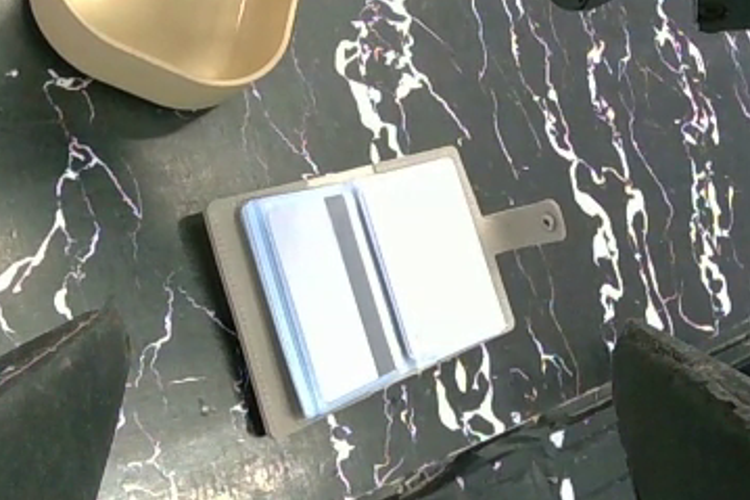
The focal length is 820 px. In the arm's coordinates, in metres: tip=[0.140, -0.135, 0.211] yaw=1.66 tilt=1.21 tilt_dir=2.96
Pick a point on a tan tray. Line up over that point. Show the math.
Tan tray: pixel (174, 13)
Where the gripper would land: (65, 387)
Offset right in the image ≈ 0.030 m
Offset up in the image ≈ 0.162 m
Image right, in the arm's axes = (cos(yaw), sin(yaw)) = (cos(1.66), sin(1.66)) = (-0.089, 0.996)
Image up, in the arm's axes = (-sin(yaw), cos(yaw)) = (-0.996, -0.089)
Move = offset right × image right + offset up × image up = 0.030 × (-0.089, 0.996) + 0.162 × (-0.996, -0.089) = (-0.164, 0.015) m
New position = tip + move = (0.140, -0.135) + (-0.164, 0.015) = (-0.024, -0.120) m
Length of the move = √((-0.164)² + 0.015²) = 0.165 m
Lined up already (within 0.02 m)? 0.165 ≥ 0.02, so no
